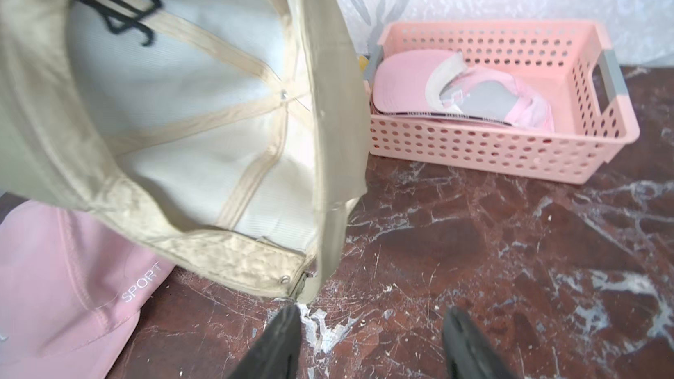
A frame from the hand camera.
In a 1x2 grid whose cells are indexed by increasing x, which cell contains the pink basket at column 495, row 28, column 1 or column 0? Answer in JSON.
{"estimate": "column 1"}
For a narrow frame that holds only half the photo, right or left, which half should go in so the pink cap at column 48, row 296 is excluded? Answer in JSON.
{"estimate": "right"}
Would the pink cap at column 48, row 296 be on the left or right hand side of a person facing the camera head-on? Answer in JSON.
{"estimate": "right"}
